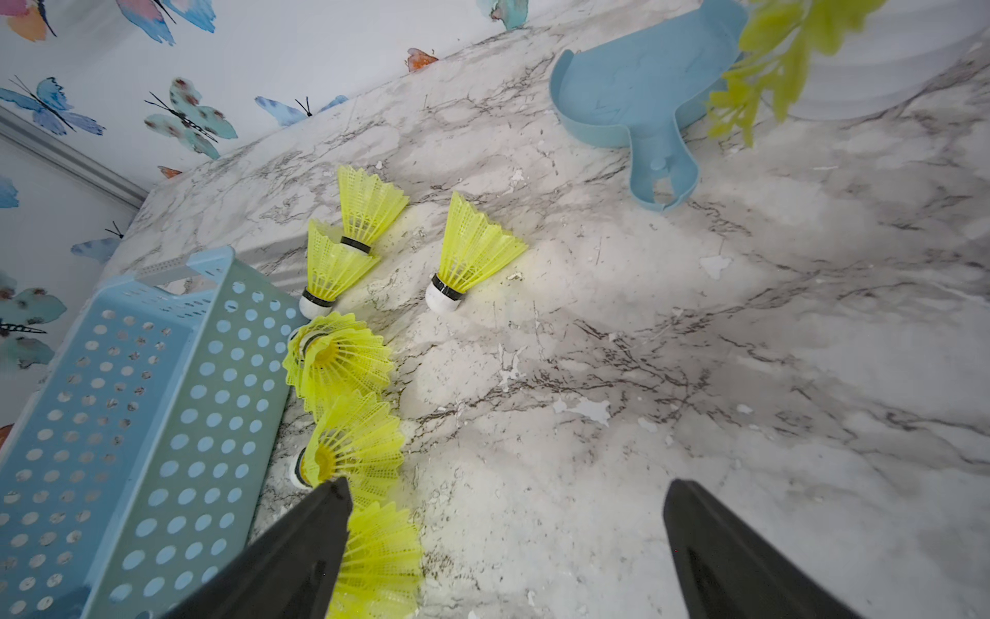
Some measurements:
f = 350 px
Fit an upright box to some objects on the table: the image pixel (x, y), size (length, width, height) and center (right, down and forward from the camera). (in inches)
- yellow shuttlecock: [475, 248], [3.0, 1.4, 2.2], [-0.8, -1.3, 9.6] in

